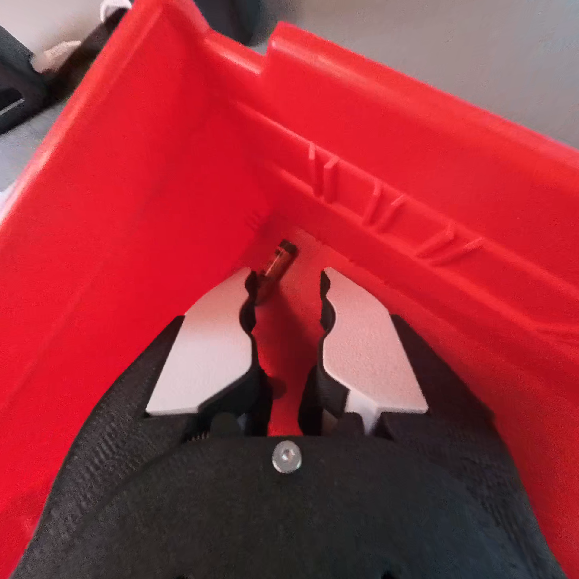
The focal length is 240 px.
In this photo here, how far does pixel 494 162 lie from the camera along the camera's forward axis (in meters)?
0.05

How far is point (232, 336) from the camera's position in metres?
0.08

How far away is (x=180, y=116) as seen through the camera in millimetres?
75

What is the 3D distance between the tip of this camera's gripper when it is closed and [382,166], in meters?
0.09

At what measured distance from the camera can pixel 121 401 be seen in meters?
0.06

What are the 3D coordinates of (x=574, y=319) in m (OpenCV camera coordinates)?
(0.081, 0.009, 0.069)

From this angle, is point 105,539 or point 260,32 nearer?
point 105,539

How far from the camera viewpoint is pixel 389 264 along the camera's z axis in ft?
0.37

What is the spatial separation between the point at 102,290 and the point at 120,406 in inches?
1.91

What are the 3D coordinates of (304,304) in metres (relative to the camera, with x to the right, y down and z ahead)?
(0.009, 0.009, 0.147)

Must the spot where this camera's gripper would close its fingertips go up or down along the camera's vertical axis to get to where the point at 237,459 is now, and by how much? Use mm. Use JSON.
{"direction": "down", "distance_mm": 44}

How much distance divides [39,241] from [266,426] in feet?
0.44

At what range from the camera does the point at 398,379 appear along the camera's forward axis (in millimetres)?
69

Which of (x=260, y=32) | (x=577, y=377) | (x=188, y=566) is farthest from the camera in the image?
(x=260, y=32)

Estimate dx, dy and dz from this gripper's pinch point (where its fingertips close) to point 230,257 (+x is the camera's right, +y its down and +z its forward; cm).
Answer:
(-3.4, -0.9, 0.0)

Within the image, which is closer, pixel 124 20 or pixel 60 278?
pixel 124 20

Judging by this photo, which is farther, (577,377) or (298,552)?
(577,377)

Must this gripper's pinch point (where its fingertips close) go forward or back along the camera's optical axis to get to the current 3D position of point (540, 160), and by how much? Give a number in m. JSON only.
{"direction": "back", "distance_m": 0.102}

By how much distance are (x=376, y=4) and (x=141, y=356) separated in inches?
9.40

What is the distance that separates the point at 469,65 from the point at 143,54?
0.587 feet

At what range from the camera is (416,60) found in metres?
0.15

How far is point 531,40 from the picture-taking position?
13.7cm

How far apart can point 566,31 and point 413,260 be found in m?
0.17

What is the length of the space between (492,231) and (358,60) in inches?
1.94

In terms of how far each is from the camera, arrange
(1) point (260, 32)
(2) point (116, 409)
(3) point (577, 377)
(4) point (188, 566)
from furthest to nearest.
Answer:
1. (1) point (260, 32)
2. (3) point (577, 377)
3. (2) point (116, 409)
4. (4) point (188, 566)

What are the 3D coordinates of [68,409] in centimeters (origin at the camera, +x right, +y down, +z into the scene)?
(-9.9, 5.4, 10.9)

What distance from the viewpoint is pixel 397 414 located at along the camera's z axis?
0.06 meters
